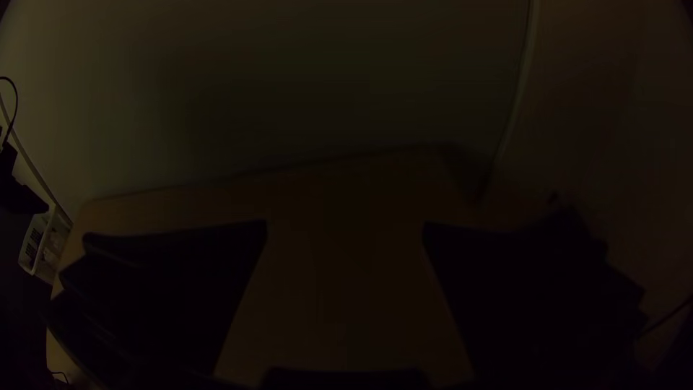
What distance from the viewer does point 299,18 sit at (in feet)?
1.20

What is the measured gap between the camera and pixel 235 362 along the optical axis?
24.6 centimetres

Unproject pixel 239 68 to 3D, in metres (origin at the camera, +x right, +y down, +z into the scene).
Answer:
(-0.196, -0.179, 0.405)

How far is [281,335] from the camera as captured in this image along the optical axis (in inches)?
11.08

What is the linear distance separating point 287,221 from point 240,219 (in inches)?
3.95

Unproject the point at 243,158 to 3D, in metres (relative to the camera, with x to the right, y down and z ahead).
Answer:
(-0.236, -0.015, 0.544)

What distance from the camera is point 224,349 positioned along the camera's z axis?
0.847ft

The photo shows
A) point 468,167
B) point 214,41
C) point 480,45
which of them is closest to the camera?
point 214,41

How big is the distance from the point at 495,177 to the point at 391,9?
0.64m

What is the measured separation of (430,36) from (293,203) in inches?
16.58

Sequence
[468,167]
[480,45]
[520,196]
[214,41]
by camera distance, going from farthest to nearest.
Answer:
[520,196] > [468,167] > [480,45] > [214,41]

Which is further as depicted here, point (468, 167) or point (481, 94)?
point (468, 167)

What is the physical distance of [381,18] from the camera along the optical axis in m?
0.39

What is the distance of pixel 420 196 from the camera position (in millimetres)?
442

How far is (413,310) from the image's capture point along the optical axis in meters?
0.29

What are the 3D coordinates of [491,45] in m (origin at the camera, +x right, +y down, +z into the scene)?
(0.327, -0.267, 0.439)

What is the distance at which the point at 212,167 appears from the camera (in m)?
0.55

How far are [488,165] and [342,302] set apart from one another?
2.076ft

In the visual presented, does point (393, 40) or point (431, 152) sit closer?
point (393, 40)

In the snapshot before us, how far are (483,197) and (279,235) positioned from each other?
2.414 feet

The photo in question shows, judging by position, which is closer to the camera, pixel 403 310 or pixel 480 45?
pixel 403 310

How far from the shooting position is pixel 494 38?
428mm

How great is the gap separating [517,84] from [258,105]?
0.64 metres
